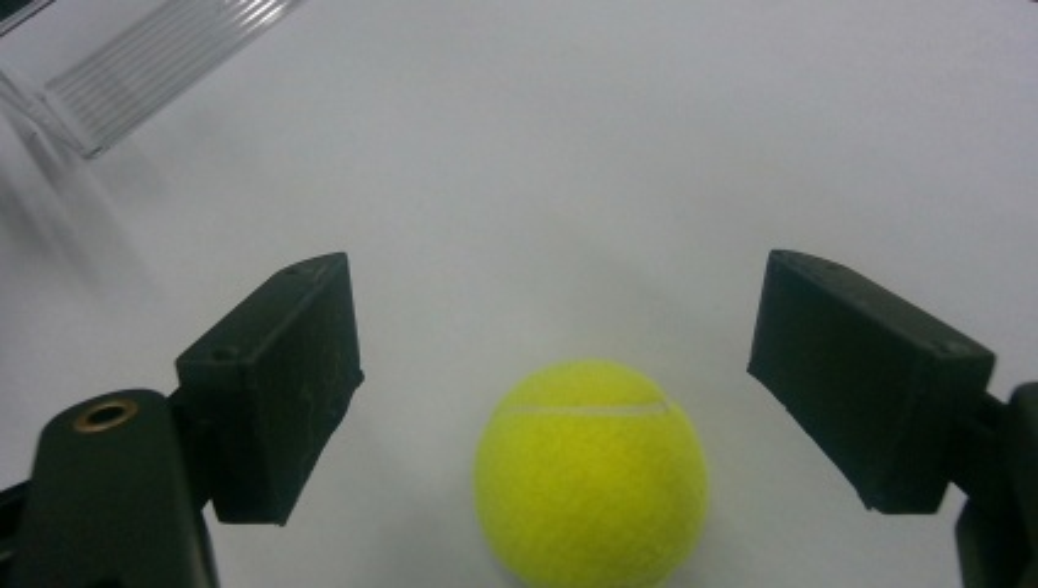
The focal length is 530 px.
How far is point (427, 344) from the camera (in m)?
0.217
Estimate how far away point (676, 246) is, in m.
0.219
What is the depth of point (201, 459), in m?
0.070
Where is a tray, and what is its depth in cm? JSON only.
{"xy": [148, 67], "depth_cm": 34.4}
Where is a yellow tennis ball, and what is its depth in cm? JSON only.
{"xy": [591, 471], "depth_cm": 12.8}
